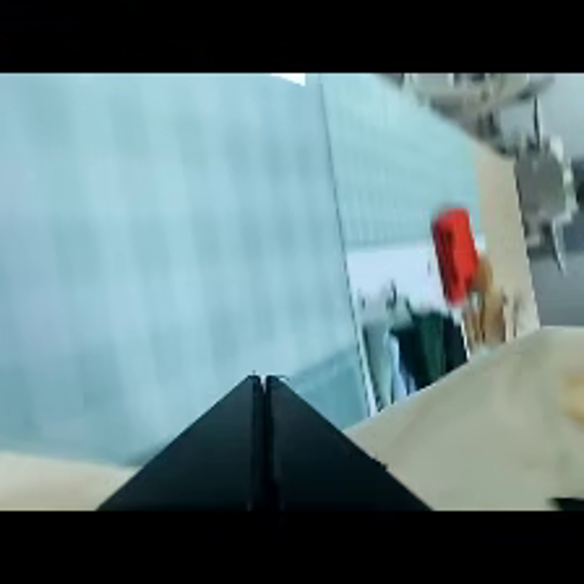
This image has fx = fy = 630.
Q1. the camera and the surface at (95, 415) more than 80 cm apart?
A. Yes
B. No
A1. B. No

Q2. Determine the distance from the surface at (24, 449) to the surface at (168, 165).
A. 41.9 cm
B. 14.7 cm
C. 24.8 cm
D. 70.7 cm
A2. C. 24.8 cm

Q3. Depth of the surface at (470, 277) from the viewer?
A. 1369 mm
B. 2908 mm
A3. A. 1369 mm

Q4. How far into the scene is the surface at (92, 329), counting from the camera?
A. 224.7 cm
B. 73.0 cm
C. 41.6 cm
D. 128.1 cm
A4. C. 41.6 cm

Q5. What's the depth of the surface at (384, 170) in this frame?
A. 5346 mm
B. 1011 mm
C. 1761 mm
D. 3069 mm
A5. B. 1011 mm

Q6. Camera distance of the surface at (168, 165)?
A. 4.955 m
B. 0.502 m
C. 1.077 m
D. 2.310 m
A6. B. 0.502 m

